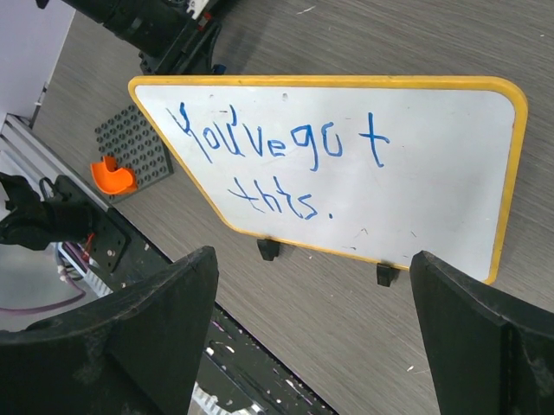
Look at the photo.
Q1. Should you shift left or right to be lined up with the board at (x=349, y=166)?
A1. right

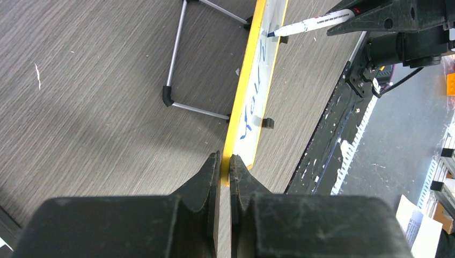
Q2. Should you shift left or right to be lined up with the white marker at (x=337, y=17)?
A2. right

